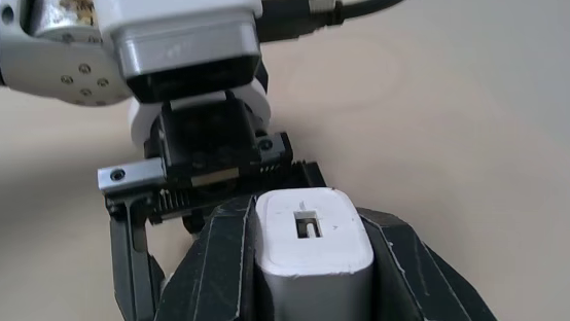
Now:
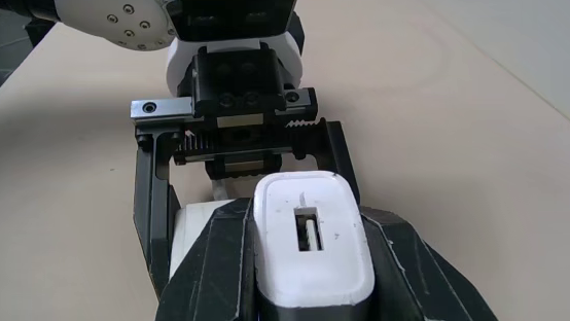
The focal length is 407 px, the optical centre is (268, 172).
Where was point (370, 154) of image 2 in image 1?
[347, 179]
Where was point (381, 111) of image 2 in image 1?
[348, 131]
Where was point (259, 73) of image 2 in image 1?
[225, 126]
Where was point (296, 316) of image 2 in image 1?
moved
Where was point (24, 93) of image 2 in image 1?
out of view
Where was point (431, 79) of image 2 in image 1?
[390, 89]
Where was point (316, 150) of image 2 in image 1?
hidden
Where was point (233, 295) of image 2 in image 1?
on the gripper
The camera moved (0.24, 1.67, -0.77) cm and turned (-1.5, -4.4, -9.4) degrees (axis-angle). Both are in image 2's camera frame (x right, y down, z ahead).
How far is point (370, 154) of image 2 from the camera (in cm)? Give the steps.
Match in image 1: (347, 179)
Lens distortion: small
Without the rotation = (347, 179) rotated by (1.5, 4.4, 9.4) degrees = (378, 184)
Shift in y = 184 - 154 = 30 px
Pixels from centre = 184 - 172 = 12 px
Depth = (focal length * move down - pixels from centre * move ahead) / shift = (407 * 1.67 - 12 * (-0.77)) / 30 = (679.69 - (-9.24)) / 30 = 688.93 / 30 = 23.0 cm
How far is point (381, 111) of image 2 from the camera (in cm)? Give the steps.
Match in image 1: (348, 131)
Lens distortion: small
Without the rotation = (348, 131) rotated by (1.5, 4.4, 9.4) degrees = (388, 136)
Shift in y = 136 - 111 = 25 px
Pixels from centre = 136 - 172 = -36 px
Depth = (focal length * move down - pixels from centre * move ahead) / shift = (407 * 1.67 - (-36) * (-0.77)) / 25 = (679.69 - 27.72) / 25 = 651.97 / 25 = 26.1 cm
